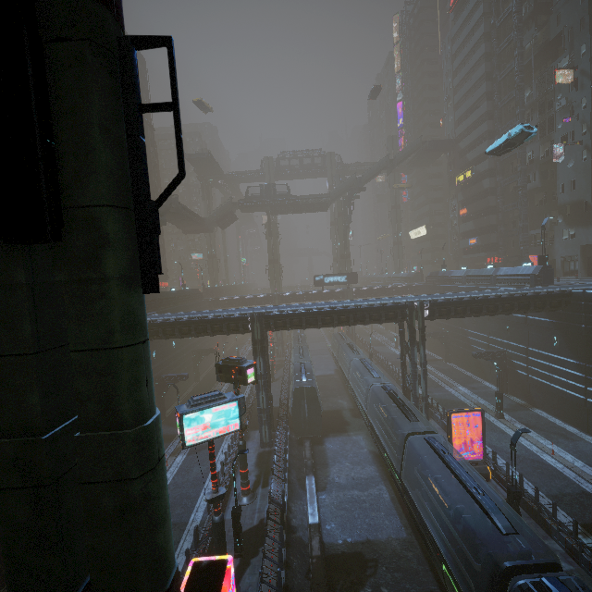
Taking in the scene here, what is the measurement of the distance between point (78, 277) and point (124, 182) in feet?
4.52

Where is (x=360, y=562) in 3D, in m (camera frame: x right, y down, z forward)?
(3.49, 14.50, 16.08)

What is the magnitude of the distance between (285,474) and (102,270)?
21.7 meters

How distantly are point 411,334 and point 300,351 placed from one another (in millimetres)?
16248

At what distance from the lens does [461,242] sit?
57156 mm

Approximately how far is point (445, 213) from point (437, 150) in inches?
785

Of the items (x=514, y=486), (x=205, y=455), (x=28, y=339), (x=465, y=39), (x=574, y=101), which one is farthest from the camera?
(x=465, y=39)

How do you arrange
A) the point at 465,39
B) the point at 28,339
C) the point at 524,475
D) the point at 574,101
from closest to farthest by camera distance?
the point at 28,339, the point at 524,475, the point at 574,101, the point at 465,39

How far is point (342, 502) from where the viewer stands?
2044cm

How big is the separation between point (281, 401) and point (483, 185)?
4763 centimetres

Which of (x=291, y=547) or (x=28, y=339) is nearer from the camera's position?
(x=28, y=339)

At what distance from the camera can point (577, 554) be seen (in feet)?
46.3

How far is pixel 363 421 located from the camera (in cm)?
2877

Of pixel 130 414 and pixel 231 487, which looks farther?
pixel 231 487

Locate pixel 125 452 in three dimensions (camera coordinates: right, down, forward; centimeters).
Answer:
(-226, 208, 392)

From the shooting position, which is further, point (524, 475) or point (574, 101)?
point (574, 101)

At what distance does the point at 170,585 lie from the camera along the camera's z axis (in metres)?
4.31

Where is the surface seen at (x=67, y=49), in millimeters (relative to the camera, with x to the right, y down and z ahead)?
(-2797, -3024, 3631)

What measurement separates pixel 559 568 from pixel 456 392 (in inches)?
1065

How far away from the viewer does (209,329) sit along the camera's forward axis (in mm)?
24656

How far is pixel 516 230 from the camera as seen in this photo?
44781 millimetres

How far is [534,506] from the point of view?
1673 centimetres

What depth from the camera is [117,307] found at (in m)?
3.87
